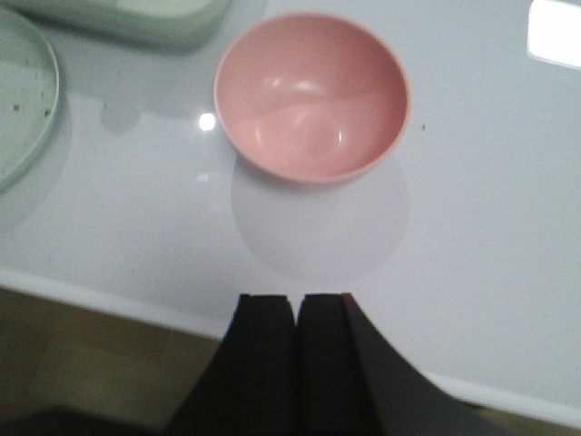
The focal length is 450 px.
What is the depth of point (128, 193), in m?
0.333
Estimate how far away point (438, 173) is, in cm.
35.8
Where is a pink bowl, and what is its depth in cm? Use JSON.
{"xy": [311, 97], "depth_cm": 35.9}
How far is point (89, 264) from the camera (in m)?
0.311
